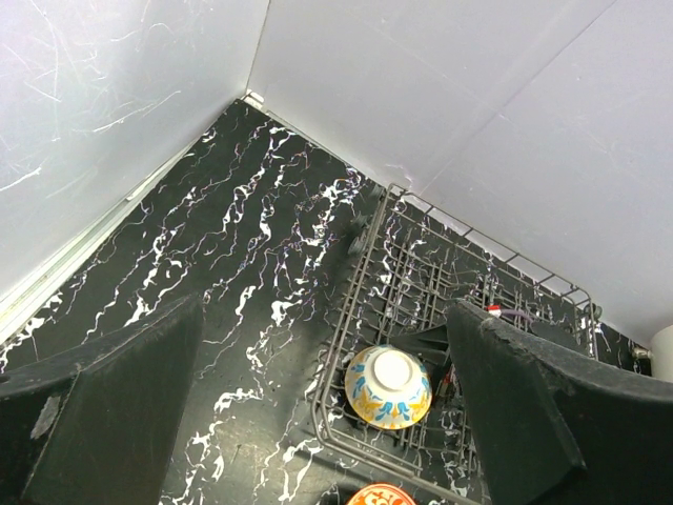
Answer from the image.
Distance from the fingertips to the bowl at <389, 391>: 429 mm.
